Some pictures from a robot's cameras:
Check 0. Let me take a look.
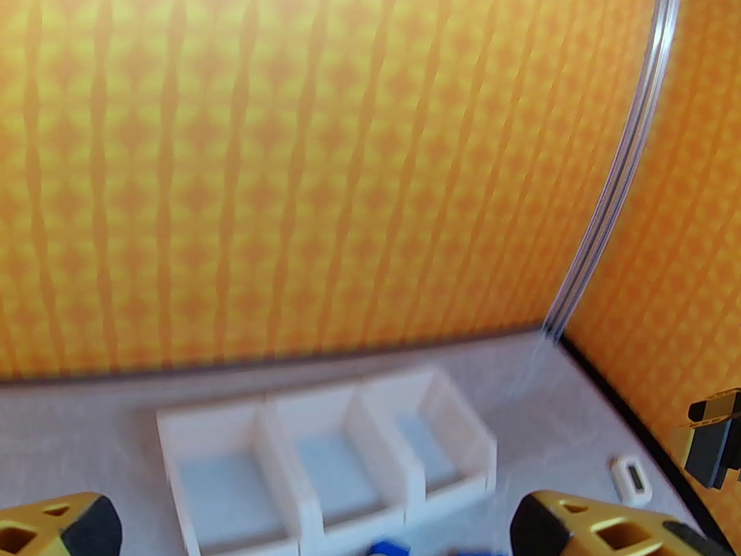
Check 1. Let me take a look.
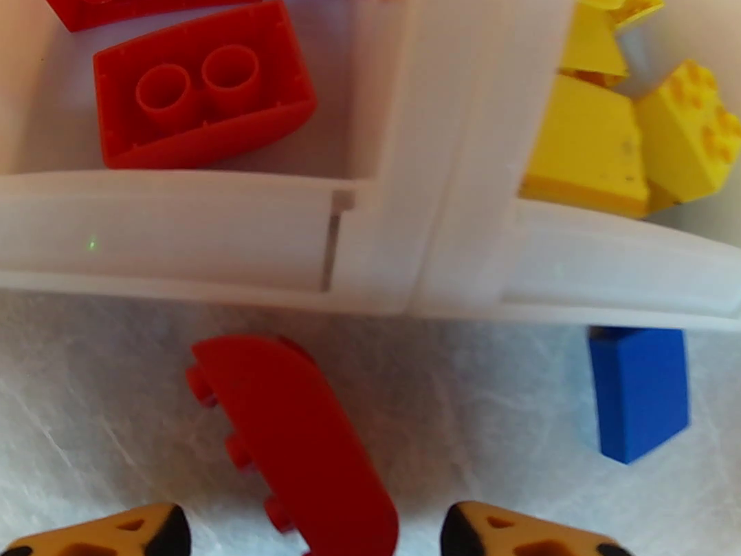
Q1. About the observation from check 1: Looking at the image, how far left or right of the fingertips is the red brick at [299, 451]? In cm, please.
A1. Right by 0.4 cm.

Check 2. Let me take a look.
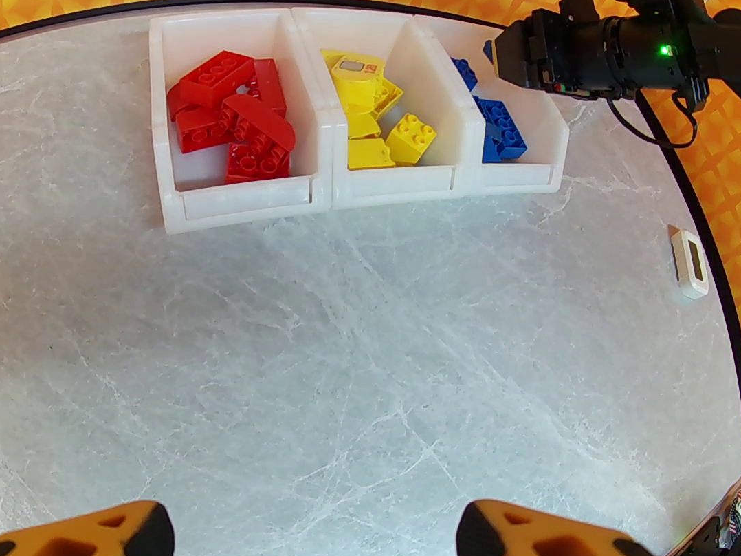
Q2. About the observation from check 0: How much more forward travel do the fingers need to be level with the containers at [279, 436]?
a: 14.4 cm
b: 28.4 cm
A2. b

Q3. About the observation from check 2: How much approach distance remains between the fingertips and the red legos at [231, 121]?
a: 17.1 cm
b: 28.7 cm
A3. b

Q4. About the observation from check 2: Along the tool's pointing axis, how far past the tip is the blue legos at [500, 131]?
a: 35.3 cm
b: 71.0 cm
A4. a

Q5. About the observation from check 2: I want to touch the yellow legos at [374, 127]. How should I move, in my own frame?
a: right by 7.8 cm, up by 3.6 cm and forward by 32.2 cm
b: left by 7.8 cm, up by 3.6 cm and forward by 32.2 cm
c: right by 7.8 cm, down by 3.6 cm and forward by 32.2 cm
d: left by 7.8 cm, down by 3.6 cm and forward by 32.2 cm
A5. a

